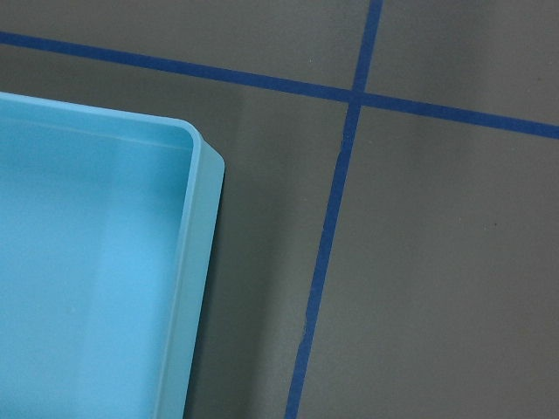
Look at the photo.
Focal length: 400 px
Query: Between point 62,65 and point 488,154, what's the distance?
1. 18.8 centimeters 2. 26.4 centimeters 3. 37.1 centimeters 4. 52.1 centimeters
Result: 3.
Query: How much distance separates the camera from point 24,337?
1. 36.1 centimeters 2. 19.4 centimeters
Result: 1.
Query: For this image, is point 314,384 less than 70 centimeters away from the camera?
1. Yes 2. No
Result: 1.
